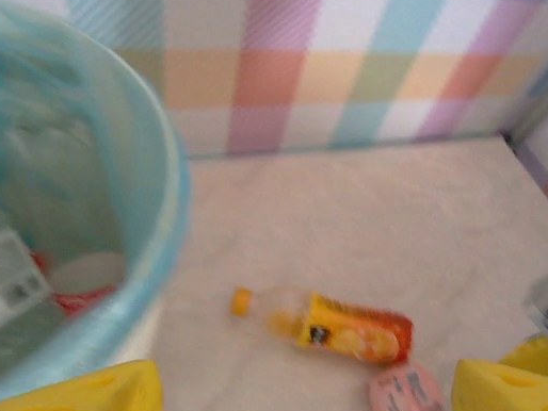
Input: Which side, left or right, should the arm veer to avoid clipping the orange-label juice bottle at (369, 334)? Return JSON.
Output: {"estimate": "left"}
Input: Does a rightward nudge carry the pink bottle at (405, 393) toward the centre or away from the centre of the image? Return JSON.
Output: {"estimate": "away from the centre"}
